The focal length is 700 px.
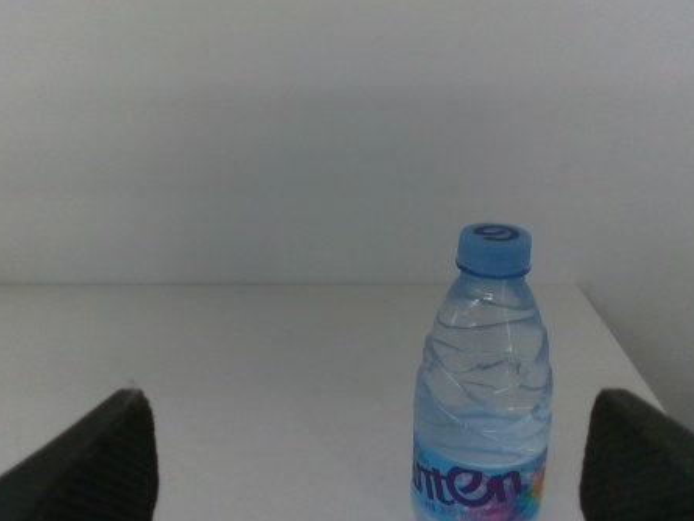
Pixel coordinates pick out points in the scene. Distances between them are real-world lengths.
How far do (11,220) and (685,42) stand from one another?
58.8 centimetres

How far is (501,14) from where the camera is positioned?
1.825 feet

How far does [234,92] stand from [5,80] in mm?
190

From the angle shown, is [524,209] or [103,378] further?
[524,209]

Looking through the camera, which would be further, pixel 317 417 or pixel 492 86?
pixel 492 86

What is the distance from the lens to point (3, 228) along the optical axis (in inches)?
24.87

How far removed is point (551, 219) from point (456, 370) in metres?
0.349

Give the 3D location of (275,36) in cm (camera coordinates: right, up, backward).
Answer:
(-5.7, 17.9, -56.2)

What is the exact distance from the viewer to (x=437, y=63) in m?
0.571

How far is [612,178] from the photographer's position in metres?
0.611

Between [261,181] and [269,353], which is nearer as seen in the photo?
[269,353]

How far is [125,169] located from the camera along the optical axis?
608 millimetres

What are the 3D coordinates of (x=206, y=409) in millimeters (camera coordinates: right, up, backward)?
(-94, -99, -468)

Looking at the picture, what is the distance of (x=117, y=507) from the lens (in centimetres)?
10.0

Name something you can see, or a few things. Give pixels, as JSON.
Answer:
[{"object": "water bottle", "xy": [490, 387]}]

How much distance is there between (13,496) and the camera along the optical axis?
0.081 m

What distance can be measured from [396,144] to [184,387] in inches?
10.48

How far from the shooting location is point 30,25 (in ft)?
1.834
